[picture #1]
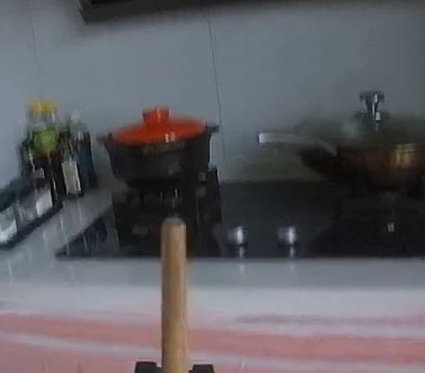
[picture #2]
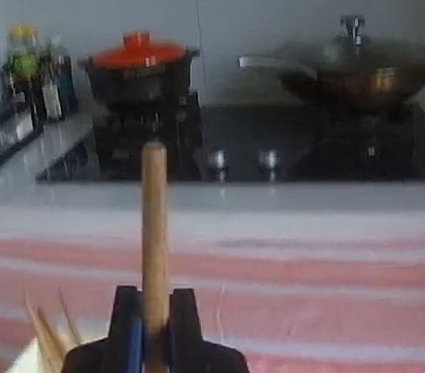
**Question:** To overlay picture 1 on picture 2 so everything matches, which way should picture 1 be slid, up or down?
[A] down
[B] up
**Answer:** [B]

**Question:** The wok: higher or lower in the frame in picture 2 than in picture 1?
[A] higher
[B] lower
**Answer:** [A]

